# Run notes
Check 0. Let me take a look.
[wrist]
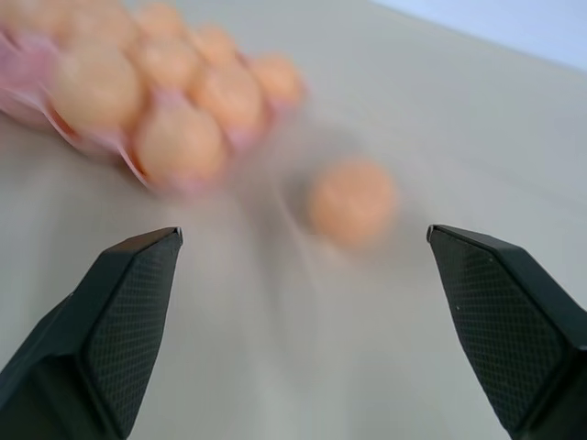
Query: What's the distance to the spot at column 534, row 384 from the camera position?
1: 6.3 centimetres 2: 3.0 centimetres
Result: 1: 6.3 centimetres
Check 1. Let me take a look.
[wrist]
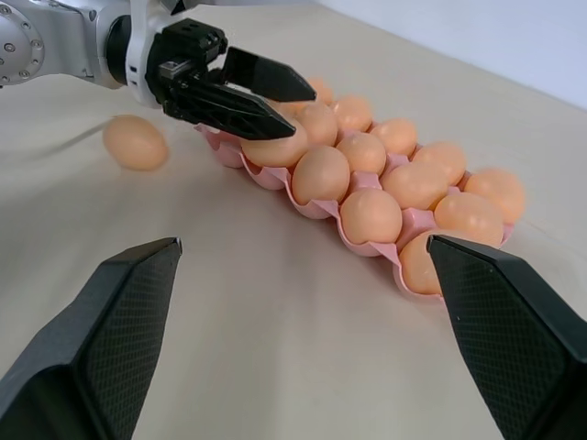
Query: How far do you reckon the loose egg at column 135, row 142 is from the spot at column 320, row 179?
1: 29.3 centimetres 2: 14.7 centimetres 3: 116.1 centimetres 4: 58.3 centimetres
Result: 2: 14.7 centimetres
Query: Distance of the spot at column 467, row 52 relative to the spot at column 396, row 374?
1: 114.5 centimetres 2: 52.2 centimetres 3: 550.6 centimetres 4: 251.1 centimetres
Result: 2: 52.2 centimetres
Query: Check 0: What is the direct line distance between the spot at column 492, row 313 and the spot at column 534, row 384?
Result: 1.5 centimetres
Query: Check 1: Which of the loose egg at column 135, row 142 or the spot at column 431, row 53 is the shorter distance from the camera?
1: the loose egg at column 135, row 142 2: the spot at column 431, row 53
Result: 1: the loose egg at column 135, row 142
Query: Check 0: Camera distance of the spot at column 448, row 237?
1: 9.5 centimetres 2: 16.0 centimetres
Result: 1: 9.5 centimetres
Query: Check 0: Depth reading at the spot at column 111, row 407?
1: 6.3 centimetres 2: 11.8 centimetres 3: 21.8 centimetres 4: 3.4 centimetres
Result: 1: 6.3 centimetres
